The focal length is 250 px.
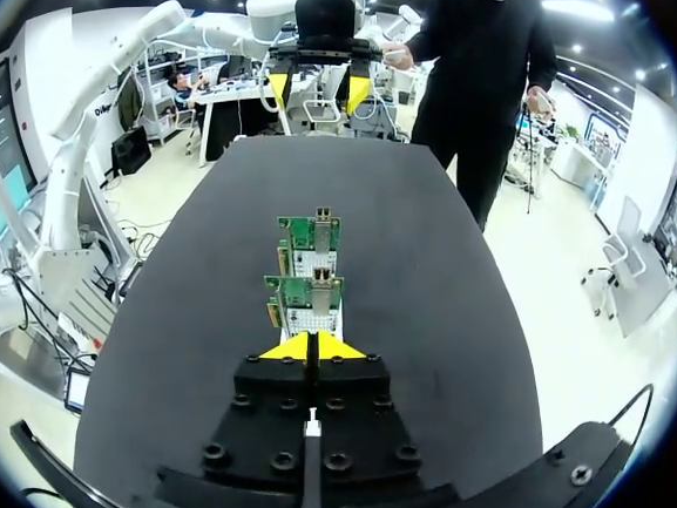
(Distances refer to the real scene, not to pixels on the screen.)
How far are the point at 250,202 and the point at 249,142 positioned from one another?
0.363m

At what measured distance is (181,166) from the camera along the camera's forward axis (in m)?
2.262

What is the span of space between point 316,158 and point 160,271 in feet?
1.607

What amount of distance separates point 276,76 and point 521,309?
1.693m

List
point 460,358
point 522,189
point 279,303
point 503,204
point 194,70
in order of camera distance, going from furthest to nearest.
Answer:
point 194,70 → point 522,189 → point 503,204 → point 460,358 → point 279,303

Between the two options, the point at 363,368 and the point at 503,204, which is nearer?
the point at 363,368

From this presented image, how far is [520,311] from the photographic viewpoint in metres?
1.223

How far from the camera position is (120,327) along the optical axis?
27.5cm

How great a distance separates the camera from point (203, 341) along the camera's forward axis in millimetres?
290

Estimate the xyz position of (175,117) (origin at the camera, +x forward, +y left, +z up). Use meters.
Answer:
(2.957, 2.639, 2.225)

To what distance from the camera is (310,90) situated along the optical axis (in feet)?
7.238

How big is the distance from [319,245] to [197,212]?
0.364 meters

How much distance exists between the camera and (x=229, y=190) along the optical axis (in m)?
0.537

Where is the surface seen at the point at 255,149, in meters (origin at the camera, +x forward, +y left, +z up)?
(0.696, 0.257, 0.326)

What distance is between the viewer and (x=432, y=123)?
33.01 inches

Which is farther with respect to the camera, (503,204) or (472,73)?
(503,204)

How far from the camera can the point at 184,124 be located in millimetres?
2362

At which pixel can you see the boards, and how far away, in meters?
(310, 300), 0.197 meters
